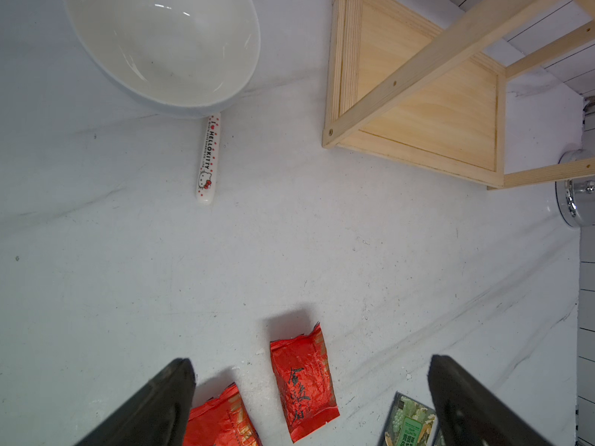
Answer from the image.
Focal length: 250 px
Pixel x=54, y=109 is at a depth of 0.199 m.
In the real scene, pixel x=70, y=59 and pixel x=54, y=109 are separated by 0.040 m, point to point.
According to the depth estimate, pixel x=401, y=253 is 0.324 m from the camera.
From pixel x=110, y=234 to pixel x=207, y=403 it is 0.158 m.
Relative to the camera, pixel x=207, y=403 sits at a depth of 0.221 m.
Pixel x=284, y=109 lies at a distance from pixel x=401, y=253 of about 0.219 m.
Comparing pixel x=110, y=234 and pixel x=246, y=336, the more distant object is pixel x=246, y=336.
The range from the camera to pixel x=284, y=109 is 0.270 m.
